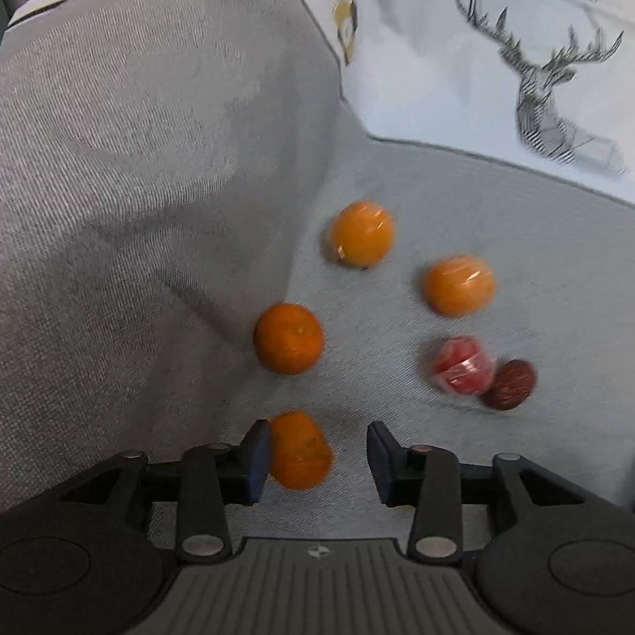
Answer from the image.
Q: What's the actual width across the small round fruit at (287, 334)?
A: 1.4 inches
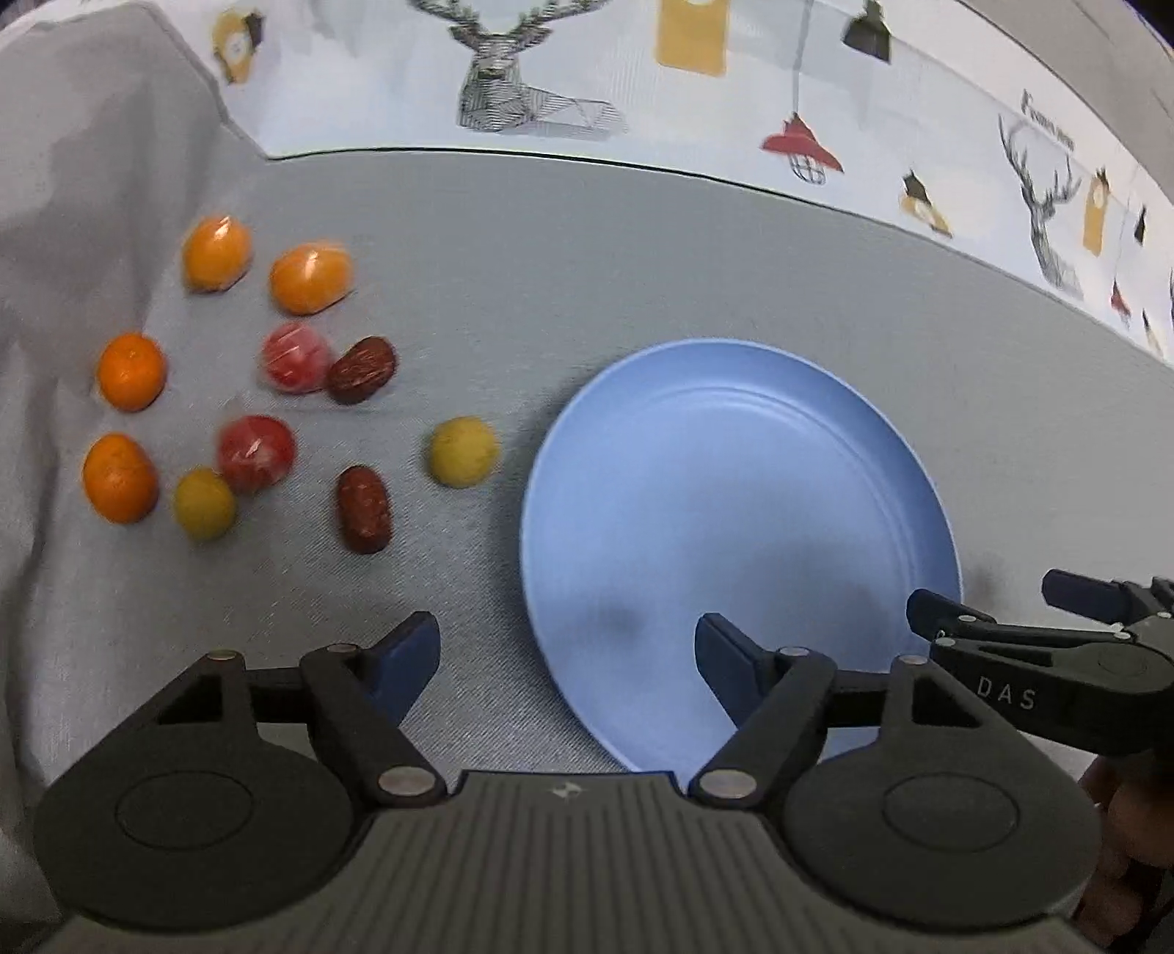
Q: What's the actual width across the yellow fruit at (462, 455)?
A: 1.1 inches
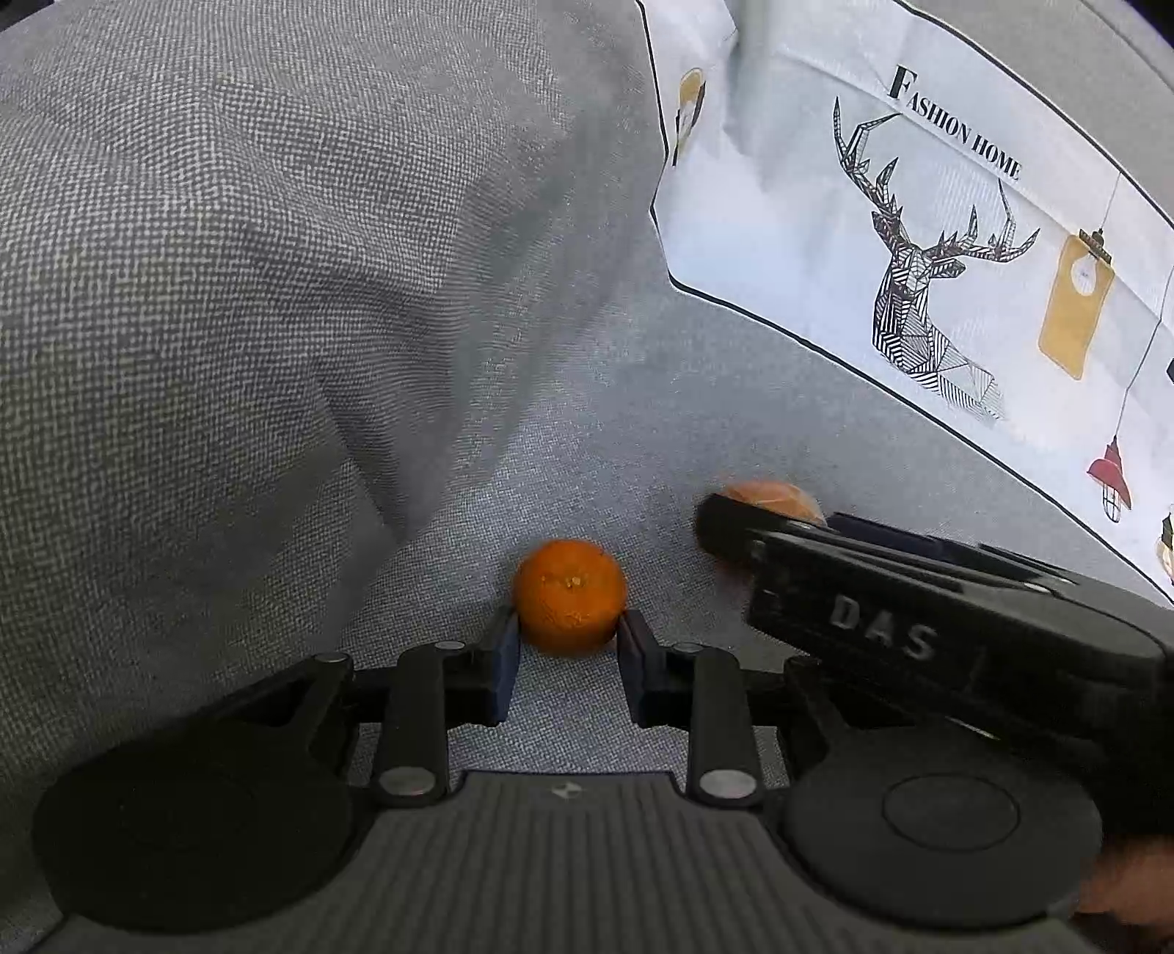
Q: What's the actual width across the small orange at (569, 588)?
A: 1.2 inches
